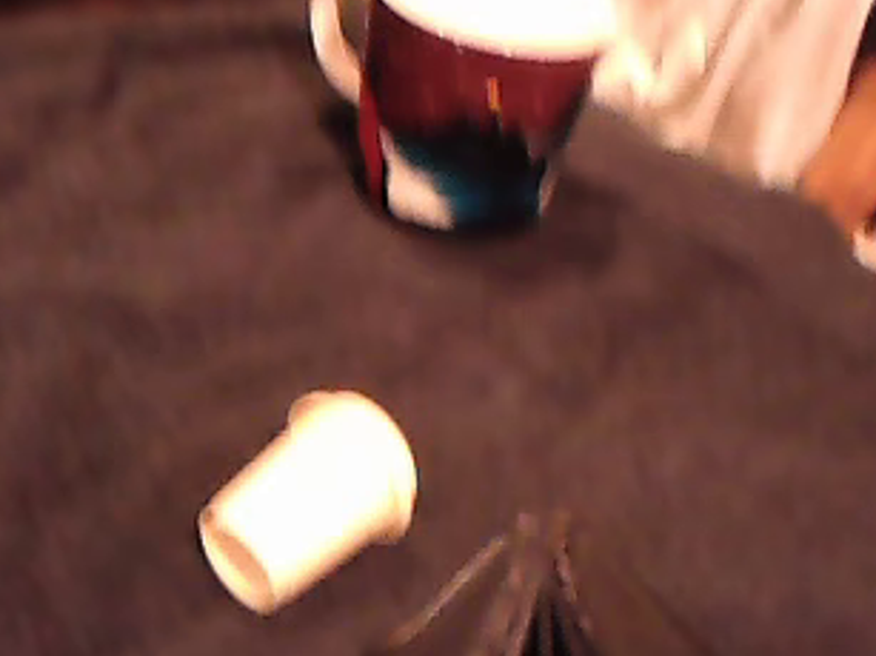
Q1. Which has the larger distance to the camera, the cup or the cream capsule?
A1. cup

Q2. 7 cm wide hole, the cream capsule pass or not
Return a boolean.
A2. true

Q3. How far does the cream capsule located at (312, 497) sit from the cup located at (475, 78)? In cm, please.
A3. 15.9

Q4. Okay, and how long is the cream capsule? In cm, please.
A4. 5.2

